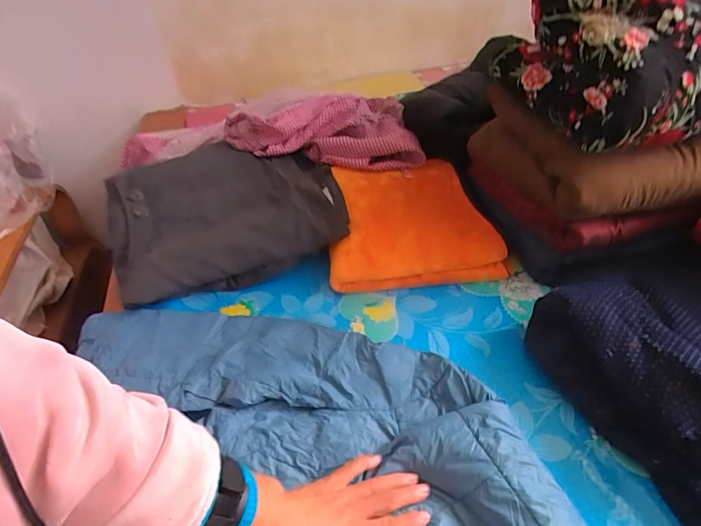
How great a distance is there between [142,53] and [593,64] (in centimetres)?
125.7

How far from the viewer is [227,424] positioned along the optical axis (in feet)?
1.63

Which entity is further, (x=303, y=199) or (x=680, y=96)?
(x=303, y=199)

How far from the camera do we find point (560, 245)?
1.975 feet

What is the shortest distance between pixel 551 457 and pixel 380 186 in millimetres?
521

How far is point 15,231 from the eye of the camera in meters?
1.04

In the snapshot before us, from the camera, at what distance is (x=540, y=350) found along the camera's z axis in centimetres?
54.7

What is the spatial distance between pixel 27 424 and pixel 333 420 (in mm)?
327

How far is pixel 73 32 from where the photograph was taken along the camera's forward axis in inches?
47.98

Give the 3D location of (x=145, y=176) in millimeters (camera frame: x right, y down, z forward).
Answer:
(-398, -167, 782)

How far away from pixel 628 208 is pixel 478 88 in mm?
352

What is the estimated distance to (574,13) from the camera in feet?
1.63

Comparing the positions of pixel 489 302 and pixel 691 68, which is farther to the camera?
pixel 489 302

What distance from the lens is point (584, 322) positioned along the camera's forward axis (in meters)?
0.50

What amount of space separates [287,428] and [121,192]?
56.4 cm

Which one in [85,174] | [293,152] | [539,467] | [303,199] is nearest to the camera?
[539,467]

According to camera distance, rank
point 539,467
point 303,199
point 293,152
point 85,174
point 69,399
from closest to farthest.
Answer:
point 69,399
point 539,467
point 303,199
point 293,152
point 85,174

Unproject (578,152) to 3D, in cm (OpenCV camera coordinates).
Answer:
(29.7, -14.4, 52.8)

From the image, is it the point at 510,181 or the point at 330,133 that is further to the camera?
the point at 330,133

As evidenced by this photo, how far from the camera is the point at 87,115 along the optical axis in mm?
1275

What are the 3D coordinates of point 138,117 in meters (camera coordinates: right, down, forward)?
(-0.648, -0.444, 1.237)

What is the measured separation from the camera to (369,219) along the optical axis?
72.6 centimetres

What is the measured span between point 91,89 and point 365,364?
1283 mm
